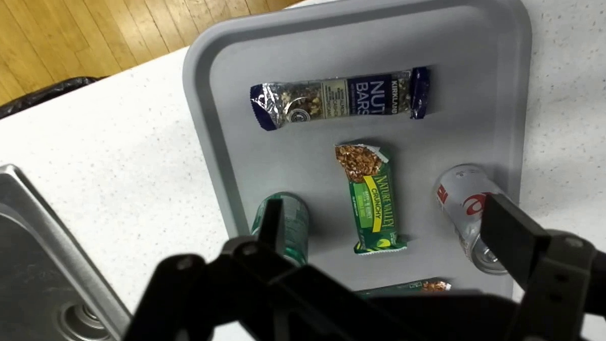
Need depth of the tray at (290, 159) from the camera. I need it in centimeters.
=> 38 cm.
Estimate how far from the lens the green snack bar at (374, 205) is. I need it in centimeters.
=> Somewhere near 37 cm.
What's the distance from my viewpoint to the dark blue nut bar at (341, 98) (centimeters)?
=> That's 33 cm.
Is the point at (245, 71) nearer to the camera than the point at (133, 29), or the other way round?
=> That's the point at (245, 71).
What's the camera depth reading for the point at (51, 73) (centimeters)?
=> About 128 cm from the camera.
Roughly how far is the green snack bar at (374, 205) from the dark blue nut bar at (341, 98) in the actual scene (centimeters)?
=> Roughly 11 cm.
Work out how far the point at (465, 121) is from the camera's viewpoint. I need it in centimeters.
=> Approximately 35 cm.
